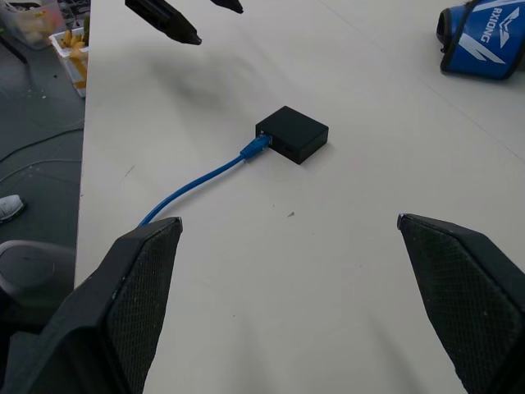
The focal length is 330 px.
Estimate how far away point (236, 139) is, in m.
0.323
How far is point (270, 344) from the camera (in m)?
0.198
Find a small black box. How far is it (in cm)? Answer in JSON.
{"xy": [298, 135], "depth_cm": 29.2}
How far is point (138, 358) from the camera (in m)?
0.067
